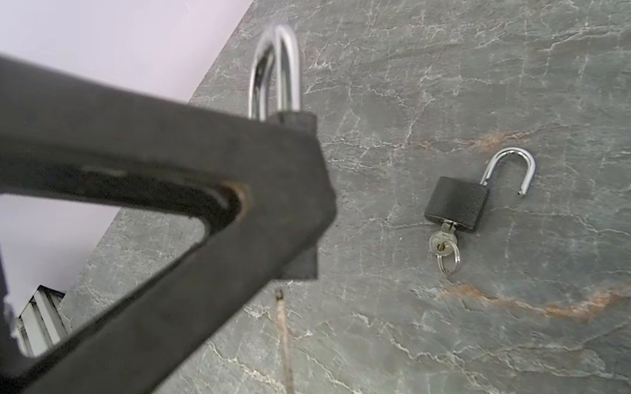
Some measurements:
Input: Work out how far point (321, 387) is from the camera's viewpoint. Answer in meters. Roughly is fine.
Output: 0.27
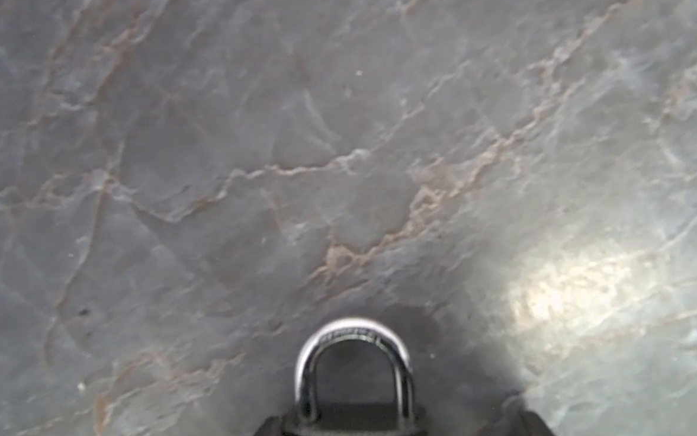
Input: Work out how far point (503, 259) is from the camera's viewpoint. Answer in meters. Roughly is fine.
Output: 0.09
